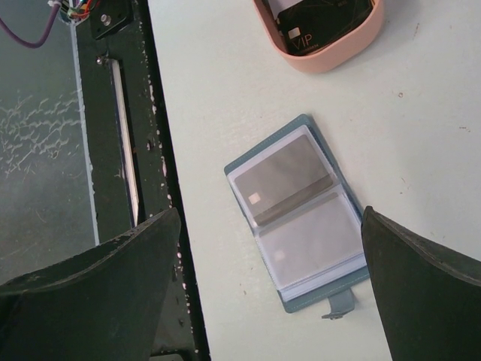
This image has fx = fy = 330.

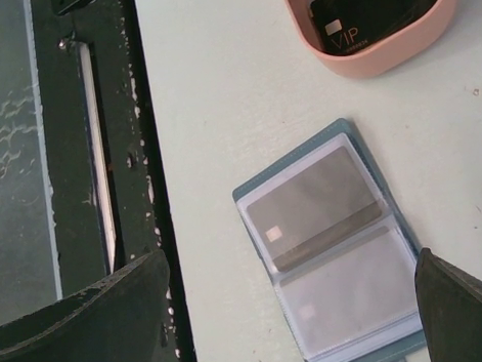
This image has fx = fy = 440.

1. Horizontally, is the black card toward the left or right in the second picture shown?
Right.
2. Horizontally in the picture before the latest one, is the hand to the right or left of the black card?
Left.
